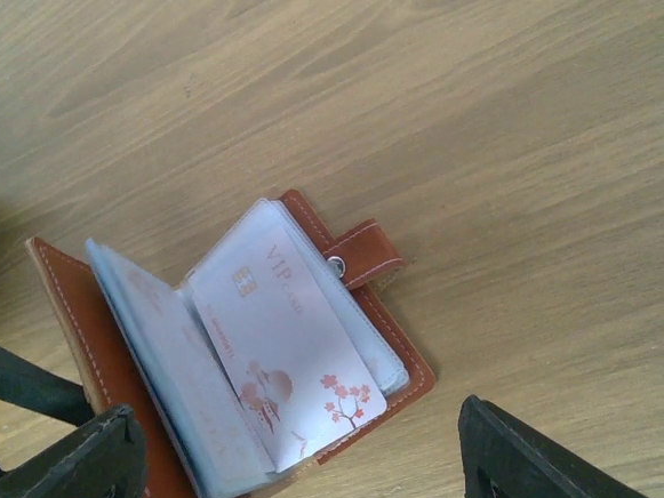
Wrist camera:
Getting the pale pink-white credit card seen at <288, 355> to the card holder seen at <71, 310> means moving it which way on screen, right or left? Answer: Left.
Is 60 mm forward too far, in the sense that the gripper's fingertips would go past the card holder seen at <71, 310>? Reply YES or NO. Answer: YES.
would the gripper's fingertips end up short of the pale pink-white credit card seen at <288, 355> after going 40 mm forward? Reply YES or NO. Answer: YES.
